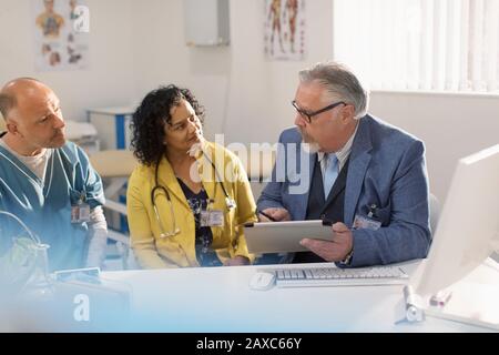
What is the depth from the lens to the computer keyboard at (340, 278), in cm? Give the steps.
Edge pixels: (274, 279), (407, 275)
Real size parallel to the image plane ≈ 33.4 cm
Apparent size = √((407 − 274)² + (279 − 275)²) = 133 px
Focal length ≈ 760 px
Distance from the camera = focal length × real size ÷ apparent size = 760 × 33.4 ÷ 133 = 190.9 cm
